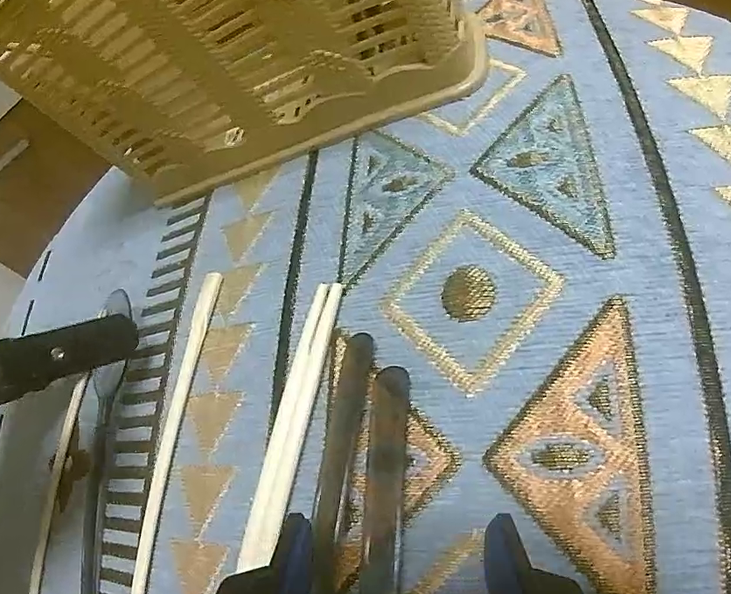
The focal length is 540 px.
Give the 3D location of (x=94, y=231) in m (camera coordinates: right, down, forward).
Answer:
(-0.173, -0.049, 0.316)

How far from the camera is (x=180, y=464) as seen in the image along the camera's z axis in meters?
0.184

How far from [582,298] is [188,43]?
0.553 ft

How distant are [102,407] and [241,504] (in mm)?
104

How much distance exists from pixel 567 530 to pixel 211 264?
7.02 inches

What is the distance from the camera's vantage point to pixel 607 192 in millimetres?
156

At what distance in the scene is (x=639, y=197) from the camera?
0.150 m

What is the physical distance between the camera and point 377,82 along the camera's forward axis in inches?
8.09

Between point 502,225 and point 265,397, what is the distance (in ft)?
0.317

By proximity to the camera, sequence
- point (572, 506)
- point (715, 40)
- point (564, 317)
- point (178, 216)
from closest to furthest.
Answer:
point (572, 506) → point (564, 317) → point (715, 40) → point (178, 216)

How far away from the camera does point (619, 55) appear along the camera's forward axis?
183 millimetres

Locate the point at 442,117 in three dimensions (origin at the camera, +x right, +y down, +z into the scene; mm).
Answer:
(29, -73, 207)

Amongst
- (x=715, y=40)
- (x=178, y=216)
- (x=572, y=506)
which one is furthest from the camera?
(x=178, y=216)

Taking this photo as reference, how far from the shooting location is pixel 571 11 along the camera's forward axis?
209mm

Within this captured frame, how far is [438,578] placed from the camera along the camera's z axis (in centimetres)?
12.4

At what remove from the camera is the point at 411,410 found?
0.151 metres

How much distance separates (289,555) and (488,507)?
5.5 centimetres

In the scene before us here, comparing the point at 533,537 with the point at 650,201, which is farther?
the point at 650,201

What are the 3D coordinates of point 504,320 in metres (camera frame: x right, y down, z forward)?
(0.039, 0.006, 0.151)

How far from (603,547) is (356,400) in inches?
3.29

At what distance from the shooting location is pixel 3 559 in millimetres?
222

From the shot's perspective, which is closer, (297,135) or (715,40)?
(715,40)

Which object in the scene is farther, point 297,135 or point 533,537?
point 297,135
